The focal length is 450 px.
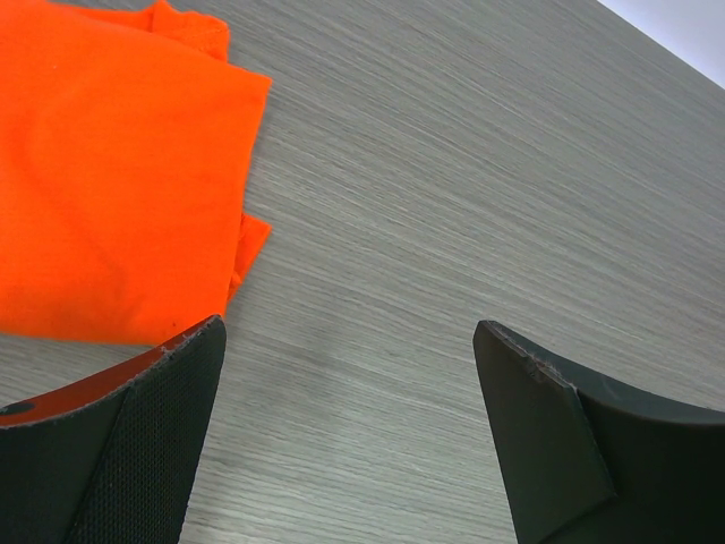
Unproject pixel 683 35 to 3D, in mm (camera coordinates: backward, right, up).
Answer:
(-507, 369, 275)

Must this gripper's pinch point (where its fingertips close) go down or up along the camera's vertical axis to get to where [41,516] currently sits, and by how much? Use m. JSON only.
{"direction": "down", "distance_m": 0.017}

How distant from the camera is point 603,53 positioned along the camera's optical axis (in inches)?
18.23

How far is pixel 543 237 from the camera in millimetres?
362

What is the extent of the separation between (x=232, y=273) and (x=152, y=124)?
0.309ft

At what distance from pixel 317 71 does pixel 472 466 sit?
0.293 meters

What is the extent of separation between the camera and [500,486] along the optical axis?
28.9 cm

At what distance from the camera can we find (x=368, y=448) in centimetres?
26.4

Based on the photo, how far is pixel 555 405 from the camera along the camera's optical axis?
91 millimetres

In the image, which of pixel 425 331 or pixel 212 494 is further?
pixel 425 331

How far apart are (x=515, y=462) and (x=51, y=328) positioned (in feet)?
0.654

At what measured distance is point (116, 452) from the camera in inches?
3.16

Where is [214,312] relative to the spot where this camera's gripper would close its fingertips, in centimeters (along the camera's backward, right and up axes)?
(-7.1, -7.0, 0.0)

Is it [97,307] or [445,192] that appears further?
[445,192]

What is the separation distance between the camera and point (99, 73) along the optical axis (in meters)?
0.232

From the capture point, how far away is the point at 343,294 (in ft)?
0.934

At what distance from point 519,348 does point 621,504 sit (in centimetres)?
4.7

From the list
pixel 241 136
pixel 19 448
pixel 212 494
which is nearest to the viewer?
pixel 19 448

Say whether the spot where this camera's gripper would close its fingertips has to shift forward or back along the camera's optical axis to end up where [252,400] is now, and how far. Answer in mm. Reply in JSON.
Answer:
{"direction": "forward", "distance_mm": 97}

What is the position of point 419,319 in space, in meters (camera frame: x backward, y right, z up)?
(-0.300, 0.038, -0.030)

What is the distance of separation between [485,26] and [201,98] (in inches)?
11.21

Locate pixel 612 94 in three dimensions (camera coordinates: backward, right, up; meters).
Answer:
(-0.450, 0.254, 0.184)

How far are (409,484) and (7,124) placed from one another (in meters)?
0.285

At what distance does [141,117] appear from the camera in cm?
23.6

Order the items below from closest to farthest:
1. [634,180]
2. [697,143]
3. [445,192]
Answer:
[445,192] < [634,180] < [697,143]

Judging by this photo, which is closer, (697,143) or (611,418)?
(611,418)

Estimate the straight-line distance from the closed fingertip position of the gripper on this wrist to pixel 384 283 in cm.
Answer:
14.9
